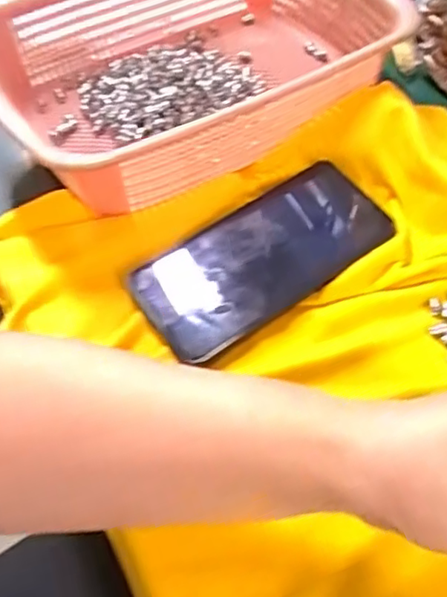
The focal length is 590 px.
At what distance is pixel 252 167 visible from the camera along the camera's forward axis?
16.67 inches

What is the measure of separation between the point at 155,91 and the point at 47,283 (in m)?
0.17

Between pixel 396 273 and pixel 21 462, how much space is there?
0.776ft

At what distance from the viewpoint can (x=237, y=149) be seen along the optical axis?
1.316 ft

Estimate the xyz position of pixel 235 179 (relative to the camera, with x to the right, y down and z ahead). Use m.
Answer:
(0.009, -0.083, 0.418)

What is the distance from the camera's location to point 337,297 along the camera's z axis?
1.180 ft

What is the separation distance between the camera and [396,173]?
0.39 metres

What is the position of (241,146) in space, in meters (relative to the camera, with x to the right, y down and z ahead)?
(0.013, -0.103, 0.400)

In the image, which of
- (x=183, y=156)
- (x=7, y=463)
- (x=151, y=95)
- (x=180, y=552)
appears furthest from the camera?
(x=151, y=95)

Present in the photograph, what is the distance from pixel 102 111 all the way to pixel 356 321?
0.25 metres

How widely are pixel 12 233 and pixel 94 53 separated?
0.643 feet

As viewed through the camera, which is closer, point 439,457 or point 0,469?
point 439,457

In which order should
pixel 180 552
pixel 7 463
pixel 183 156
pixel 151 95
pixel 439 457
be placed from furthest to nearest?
1. pixel 151 95
2. pixel 183 156
3. pixel 180 552
4. pixel 7 463
5. pixel 439 457

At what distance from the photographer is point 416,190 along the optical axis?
1.251 feet

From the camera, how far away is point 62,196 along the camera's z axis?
0.42 metres

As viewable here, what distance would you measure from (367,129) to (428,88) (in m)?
0.16

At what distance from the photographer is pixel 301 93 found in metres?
0.38

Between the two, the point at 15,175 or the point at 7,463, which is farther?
the point at 15,175

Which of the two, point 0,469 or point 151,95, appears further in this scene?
point 151,95

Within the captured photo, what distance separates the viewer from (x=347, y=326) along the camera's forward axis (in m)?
0.35

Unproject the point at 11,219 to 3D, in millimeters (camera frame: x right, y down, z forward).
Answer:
(-139, -52, 409)

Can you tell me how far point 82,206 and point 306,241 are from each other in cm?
15.9

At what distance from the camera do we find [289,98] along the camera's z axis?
0.38 m
